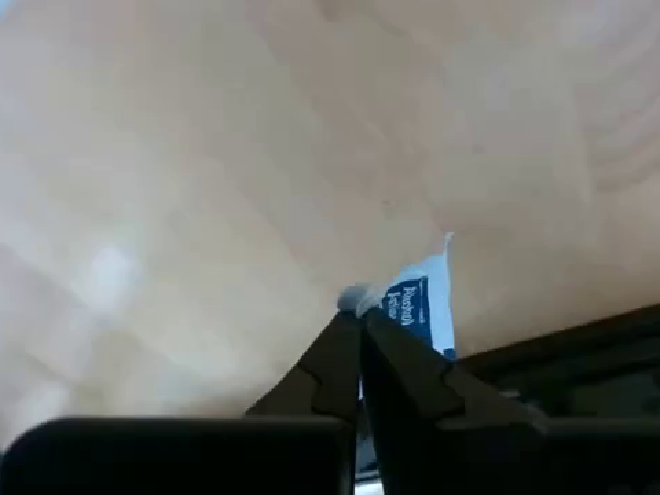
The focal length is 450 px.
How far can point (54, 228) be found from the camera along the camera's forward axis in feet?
0.508

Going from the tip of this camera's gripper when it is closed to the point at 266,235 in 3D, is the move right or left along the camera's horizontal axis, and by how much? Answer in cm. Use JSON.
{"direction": "left", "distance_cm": 2.9}

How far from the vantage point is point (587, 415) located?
0.575 ft

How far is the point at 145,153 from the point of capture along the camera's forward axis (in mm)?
134

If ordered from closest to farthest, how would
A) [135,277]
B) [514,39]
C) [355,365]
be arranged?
[355,365]
[514,39]
[135,277]

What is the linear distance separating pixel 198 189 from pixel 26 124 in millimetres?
52

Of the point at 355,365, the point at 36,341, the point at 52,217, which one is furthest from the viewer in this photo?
the point at 36,341

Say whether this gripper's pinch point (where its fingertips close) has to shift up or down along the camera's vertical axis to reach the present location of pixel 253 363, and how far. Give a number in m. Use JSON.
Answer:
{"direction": "down", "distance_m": 0.037}

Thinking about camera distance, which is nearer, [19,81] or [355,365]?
[355,365]

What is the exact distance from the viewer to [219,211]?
0.491ft

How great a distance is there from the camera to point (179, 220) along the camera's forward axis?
15.3 centimetres

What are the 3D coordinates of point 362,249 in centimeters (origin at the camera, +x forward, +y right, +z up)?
(16.2, 1.1, -0.1)

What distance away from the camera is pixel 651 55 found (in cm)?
11.6

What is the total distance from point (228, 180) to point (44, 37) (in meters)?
0.061

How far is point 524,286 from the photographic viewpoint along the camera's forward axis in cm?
17.7

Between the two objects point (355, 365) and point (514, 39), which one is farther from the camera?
point (514, 39)

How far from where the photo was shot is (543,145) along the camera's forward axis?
13.3cm

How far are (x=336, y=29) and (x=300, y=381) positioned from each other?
0.086 meters

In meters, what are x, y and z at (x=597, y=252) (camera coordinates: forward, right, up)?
(0.164, 0.096, -0.002)

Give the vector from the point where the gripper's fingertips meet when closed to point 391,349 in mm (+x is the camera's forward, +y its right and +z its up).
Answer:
(-29, 5, 1)

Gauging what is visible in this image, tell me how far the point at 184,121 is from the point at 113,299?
0.094 metres

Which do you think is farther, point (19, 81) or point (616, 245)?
point (616, 245)

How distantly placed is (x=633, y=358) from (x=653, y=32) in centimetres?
12.3

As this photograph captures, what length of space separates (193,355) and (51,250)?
0.080 m

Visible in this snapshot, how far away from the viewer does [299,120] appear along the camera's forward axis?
12.7cm

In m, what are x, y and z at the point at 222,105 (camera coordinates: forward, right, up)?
(0.124, -0.030, 0.040)

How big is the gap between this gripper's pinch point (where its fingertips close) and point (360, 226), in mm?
53
